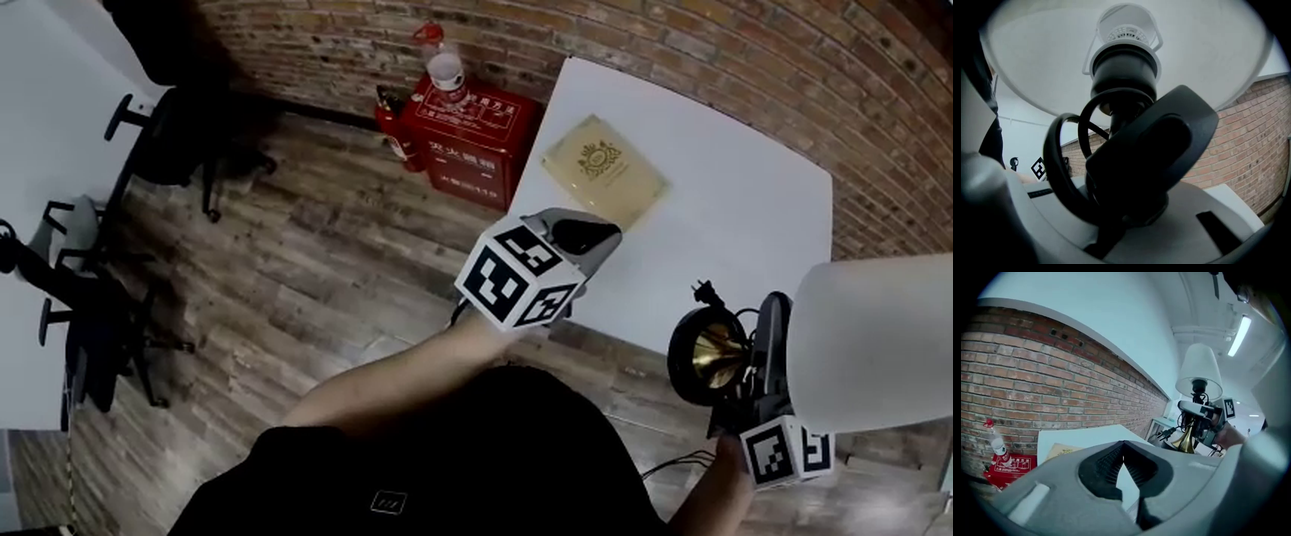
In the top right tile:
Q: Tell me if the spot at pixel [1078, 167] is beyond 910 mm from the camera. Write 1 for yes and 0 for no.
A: 1
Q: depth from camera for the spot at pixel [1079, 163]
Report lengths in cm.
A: 119.7 cm
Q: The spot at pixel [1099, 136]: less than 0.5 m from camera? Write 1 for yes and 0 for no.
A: 0
